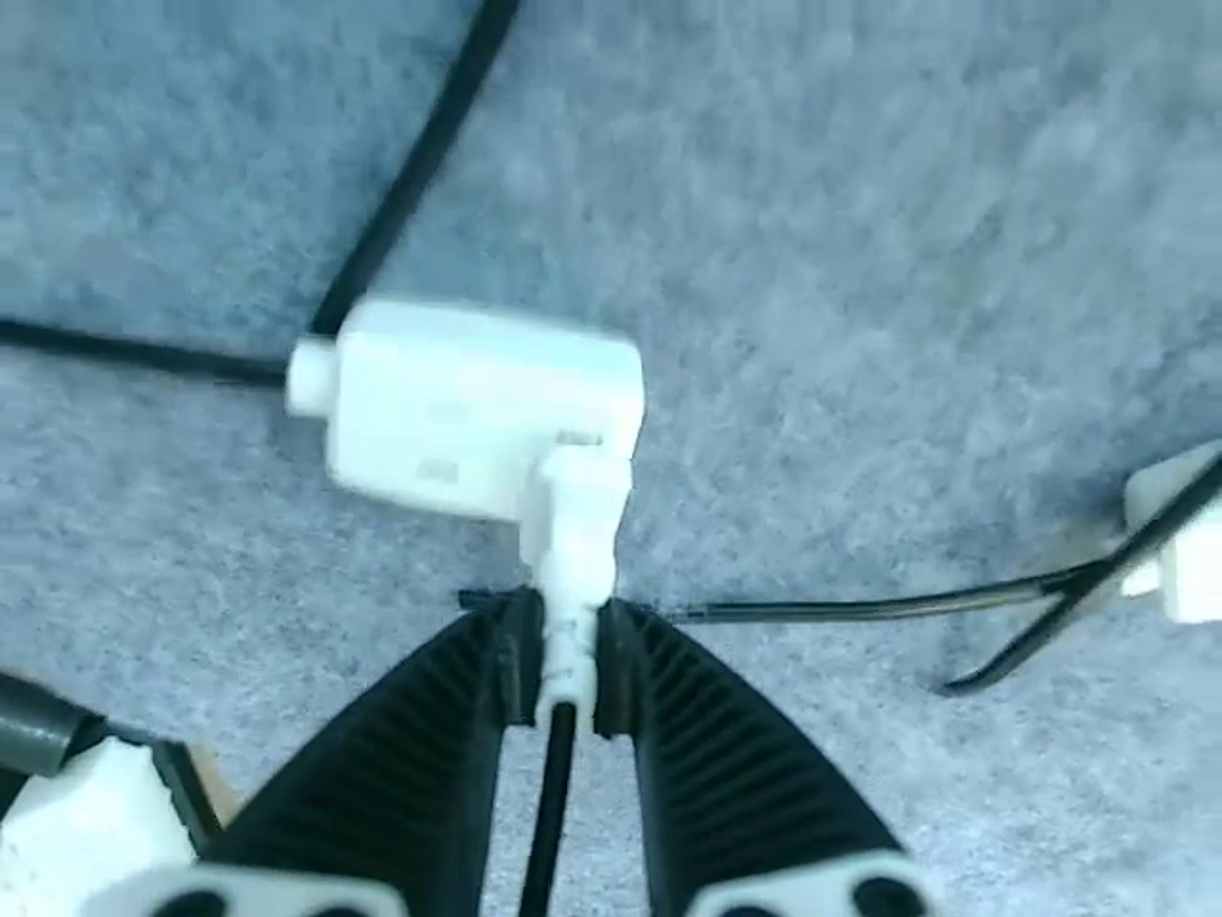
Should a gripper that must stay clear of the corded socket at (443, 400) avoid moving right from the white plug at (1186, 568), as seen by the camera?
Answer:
No
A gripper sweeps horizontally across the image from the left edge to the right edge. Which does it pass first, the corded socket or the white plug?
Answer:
The corded socket
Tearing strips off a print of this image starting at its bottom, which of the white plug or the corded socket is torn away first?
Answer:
The white plug
